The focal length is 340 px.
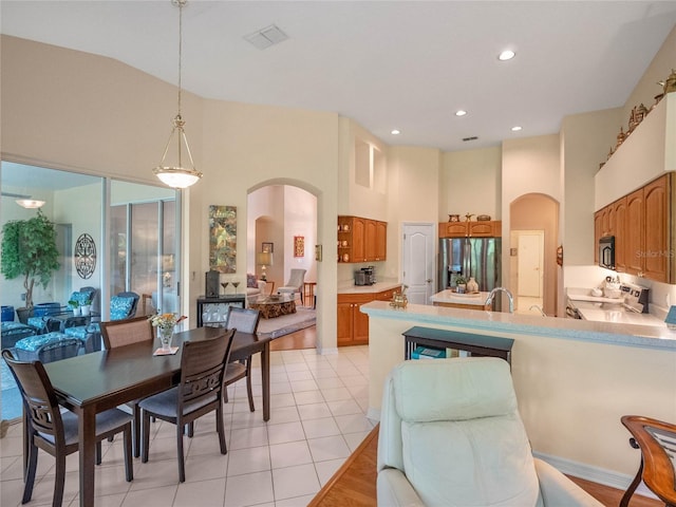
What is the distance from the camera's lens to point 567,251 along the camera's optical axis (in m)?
5.28

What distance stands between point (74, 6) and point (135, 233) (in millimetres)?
2340

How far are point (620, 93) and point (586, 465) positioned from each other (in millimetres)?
4724

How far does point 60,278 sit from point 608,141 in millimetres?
7407

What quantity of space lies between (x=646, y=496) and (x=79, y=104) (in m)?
5.67

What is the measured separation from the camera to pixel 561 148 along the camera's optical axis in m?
5.69

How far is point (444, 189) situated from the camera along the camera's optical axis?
24.4 ft

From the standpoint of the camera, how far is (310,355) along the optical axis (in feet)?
17.0

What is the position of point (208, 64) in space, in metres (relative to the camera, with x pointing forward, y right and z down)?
(3.92, -1.49, -2.17)

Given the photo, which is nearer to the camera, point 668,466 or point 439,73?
point 668,466

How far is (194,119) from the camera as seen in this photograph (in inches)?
183

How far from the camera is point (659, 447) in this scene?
158 centimetres

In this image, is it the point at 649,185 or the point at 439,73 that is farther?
the point at 439,73

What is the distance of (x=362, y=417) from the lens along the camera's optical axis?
10.6ft

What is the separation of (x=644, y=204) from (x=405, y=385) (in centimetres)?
286

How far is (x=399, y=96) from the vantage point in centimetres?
476

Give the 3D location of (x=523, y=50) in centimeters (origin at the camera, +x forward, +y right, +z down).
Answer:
(358, 195, -213)

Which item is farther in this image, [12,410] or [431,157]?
[431,157]

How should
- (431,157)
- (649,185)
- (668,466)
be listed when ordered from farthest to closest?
(431,157)
(649,185)
(668,466)

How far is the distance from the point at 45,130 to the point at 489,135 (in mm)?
6469

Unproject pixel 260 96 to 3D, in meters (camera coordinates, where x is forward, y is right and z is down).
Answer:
(4.75, -1.08, -2.18)

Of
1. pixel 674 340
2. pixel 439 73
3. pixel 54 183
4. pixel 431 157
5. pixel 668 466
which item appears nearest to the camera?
pixel 668 466

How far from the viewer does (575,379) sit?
7.77ft
